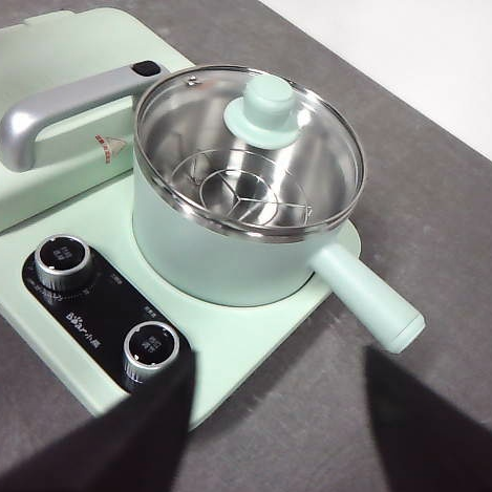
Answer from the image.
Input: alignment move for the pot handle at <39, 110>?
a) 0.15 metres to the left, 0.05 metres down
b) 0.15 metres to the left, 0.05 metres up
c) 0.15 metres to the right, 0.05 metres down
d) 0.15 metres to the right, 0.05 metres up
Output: b
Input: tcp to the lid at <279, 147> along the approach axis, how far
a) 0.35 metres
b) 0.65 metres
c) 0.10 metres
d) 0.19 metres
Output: d
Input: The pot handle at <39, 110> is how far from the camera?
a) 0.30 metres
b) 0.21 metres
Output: a
